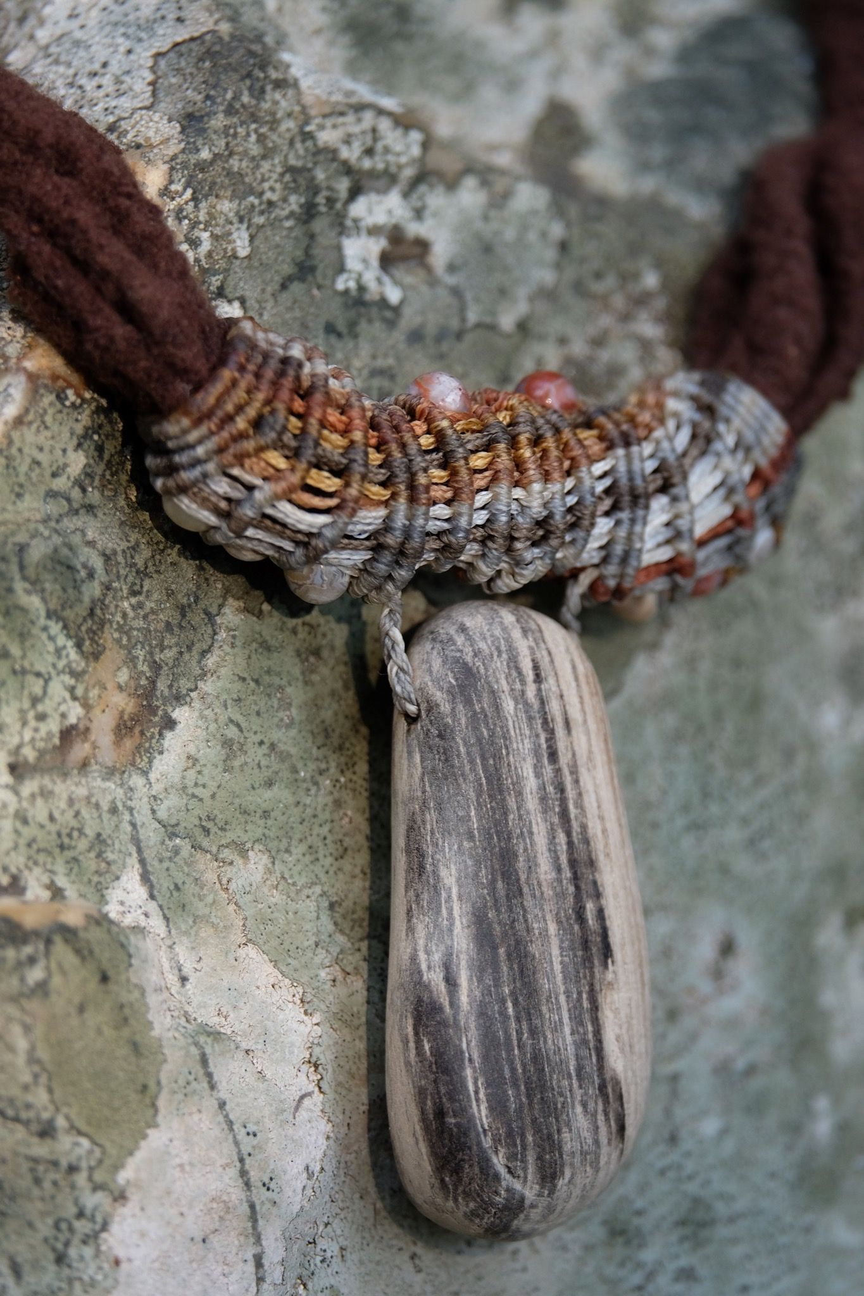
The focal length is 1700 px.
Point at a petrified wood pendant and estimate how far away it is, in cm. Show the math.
Location: (512, 929)
Endpoints: (502, 608), (517, 1235)
Apparent span = √((517 − 502)² + (1235 − 608)²) = 627 px
Actual span ≈ 5.4 cm
Distance = focal length × actual span / apparent span = 1700 × 5.4 / 627 = 14.6 cm
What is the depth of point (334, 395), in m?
0.143
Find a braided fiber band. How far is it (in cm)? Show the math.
Location: (471, 485)
Endpoints: (150, 464), (788, 500)
Apparent span = √((788 − 150)² + (500 − 464)²) = 639 px
Actual span ≈ 5.5 cm
Distance = focal length × actual span / apparent span = 1700 × 5.5 / 639 = 14.6 cm
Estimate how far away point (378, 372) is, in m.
0.163
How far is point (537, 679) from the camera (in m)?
0.149
